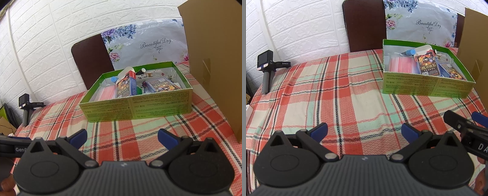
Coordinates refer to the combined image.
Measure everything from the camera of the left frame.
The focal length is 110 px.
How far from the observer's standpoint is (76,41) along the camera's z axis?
451 millimetres

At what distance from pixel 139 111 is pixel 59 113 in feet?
1.16

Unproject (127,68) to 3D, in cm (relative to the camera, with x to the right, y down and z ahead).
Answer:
(1.0, -9.9, 29.9)

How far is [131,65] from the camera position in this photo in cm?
52.2

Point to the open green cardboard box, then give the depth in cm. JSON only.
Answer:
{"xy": [136, 107], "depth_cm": 24.8}

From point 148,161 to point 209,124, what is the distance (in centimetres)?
14.6

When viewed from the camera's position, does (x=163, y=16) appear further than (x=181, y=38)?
No

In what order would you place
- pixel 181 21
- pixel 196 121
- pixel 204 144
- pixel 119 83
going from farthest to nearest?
pixel 181 21 > pixel 119 83 > pixel 196 121 > pixel 204 144

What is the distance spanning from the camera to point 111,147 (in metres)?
0.22

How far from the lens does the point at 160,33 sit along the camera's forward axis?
45.0cm

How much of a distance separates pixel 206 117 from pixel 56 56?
0.65 meters

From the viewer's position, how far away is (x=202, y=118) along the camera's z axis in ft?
0.67

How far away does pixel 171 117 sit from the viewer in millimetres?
240

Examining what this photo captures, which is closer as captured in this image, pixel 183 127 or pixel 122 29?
pixel 183 127

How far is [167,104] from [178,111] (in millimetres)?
35

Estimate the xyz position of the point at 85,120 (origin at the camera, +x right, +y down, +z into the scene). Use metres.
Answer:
(-0.114, 0.048, 0.322)

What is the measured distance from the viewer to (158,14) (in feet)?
1.36

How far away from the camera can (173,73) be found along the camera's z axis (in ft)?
1.13
